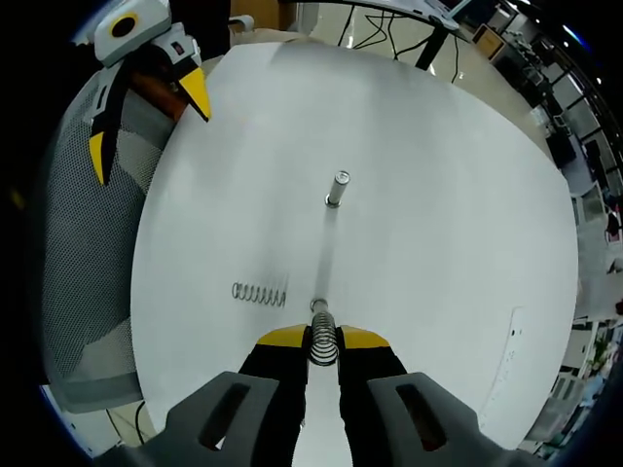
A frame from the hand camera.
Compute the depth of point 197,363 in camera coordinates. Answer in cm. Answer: 17.2 cm
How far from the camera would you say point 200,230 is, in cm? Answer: 19.8 cm
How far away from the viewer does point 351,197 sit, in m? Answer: 0.217 m
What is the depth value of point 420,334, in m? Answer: 0.198 m
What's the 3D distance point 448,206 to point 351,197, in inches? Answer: 5.1 in
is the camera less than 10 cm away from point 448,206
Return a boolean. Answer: false
